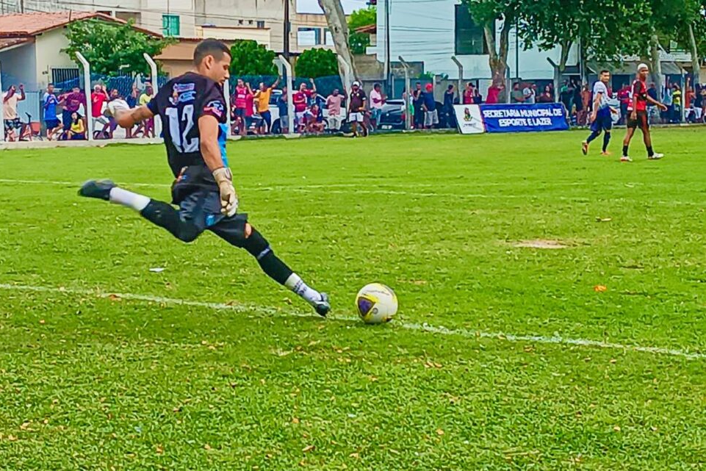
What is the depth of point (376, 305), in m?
7.70
